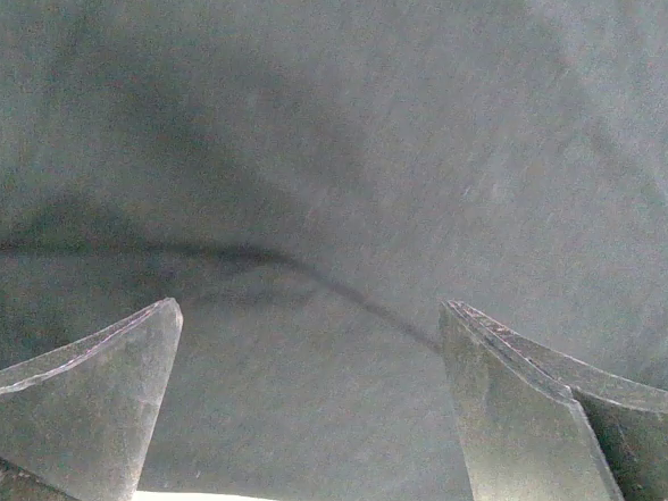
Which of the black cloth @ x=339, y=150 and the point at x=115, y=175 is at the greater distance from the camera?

the black cloth @ x=339, y=150

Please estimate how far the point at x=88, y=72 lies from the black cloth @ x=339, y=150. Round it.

~9 cm

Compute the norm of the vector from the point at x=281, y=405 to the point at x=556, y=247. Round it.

~17 cm

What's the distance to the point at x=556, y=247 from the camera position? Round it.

~25 cm

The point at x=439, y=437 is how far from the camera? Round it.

~27 cm

